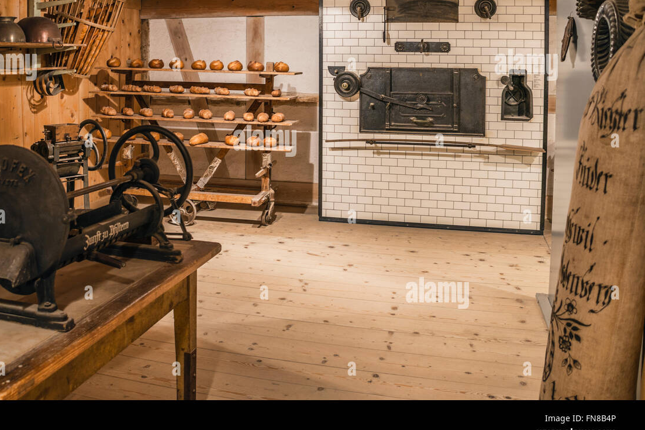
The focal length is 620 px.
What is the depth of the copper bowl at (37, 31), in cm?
531.2
